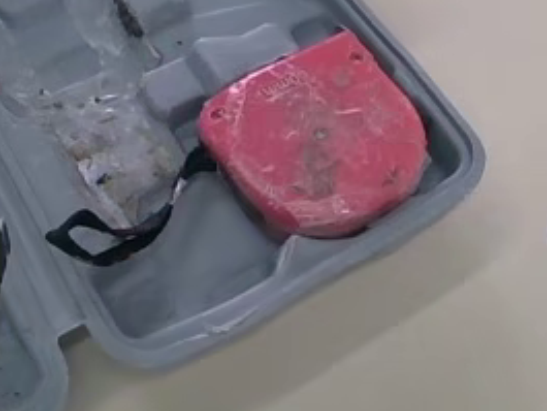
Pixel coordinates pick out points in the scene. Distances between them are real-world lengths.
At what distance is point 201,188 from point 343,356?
0.06 m

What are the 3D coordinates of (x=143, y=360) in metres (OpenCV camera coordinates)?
(-0.032, 0.038, 0.200)

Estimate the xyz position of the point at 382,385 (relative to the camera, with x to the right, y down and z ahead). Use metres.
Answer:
(0.029, 0.049, 0.228)

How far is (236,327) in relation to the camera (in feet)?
0.69

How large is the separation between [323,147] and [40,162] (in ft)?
0.27

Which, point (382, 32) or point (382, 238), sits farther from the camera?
point (382, 32)

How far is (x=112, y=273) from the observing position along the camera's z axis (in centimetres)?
22.4

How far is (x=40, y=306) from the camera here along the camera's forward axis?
0.21m

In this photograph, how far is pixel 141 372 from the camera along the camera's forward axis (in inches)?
8.64

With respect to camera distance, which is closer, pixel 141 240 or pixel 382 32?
pixel 141 240

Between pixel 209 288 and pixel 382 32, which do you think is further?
pixel 382 32

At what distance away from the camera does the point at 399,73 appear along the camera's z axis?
0.844 ft

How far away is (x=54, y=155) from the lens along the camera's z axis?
9.19 inches

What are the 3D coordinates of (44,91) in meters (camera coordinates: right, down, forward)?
(-0.076, -0.037, 0.259)

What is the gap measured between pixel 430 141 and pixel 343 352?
0.07 m

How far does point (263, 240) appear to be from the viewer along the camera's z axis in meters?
0.23

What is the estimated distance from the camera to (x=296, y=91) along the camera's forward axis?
24.6cm

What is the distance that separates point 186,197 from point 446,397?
92mm

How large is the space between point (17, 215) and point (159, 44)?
7.9cm

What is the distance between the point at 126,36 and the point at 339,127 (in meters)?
0.08

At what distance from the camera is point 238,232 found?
237mm
